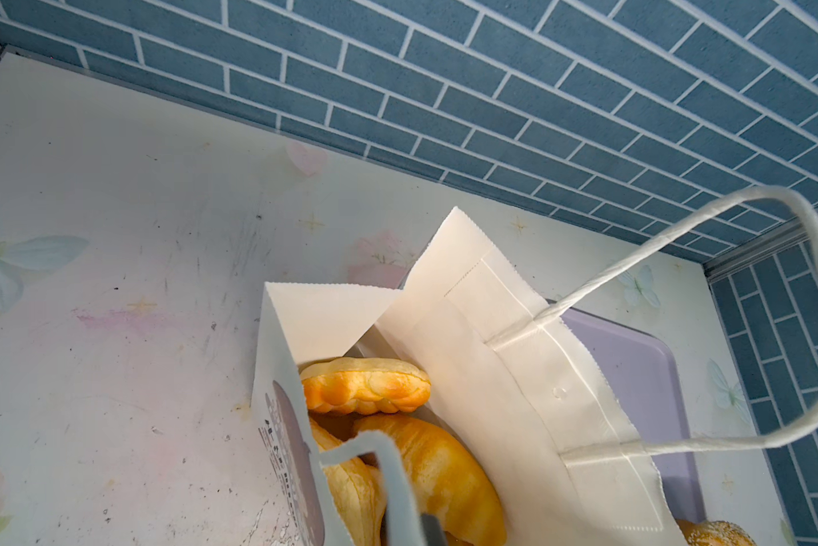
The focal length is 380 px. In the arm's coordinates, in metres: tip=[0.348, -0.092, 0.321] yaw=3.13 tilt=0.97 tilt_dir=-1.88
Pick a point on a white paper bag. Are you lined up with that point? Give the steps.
White paper bag: at (580, 439)
Where the gripper would land, going straight down: (276, 513)
Error right in the picture ≈ 0.109 m
Error up in the picture ≈ 0.031 m
Picture right, in the arm's axes = (cos(yaw), sin(yaw)) = (cos(3.13), sin(3.13)) = (-1.000, 0.012)
Picture up, in the arm's axes = (-sin(yaw), cos(yaw)) = (-0.012, -1.000)
Move = error right * picture right + error up * picture up = 0.109 * (-1.000, 0.012) + 0.031 * (-0.012, -1.000) = (-0.109, -0.030) m
New position = tip + move = (0.348, -0.092) + (-0.109, -0.030) = (0.239, -0.122) m
Distance to move = sqrt((-0.109)^2 + (-0.030)^2) = 0.113 m
Lined up (within 0.02 m)? 0.113 >= 0.02, so no
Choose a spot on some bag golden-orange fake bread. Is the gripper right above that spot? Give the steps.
Bag golden-orange fake bread: at (348, 384)
Where the gripper would land, going straight down: (276, 513)
Error right in the picture ≈ 0.014 m
Error up in the picture ≈ 0.068 m
Picture right, in the arm's axes = (cos(yaw), sin(yaw)) = (cos(3.13), sin(3.13)) = (-1.000, 0.012)
Picture up, in the arm's axes = (-sin(yaw), cos(yaw)) = (-0.012, -1.000)
Move = error right * picture right + error up * picture up = 0.014 * (-1.000, 0.012) + 0.068 * (-0.012, -1.000) = (-0.015, -0.068) m
New position = tip + move = (0.348, -0.092) + (-0.015, -0.068) = (0.333, -0.160) m
Distance to move = sqrt((-0.015)^2 + (-0.068)^2) = 0.070 m
Lined up (within 0.02 m)? 0.070 >= 0.02, so no
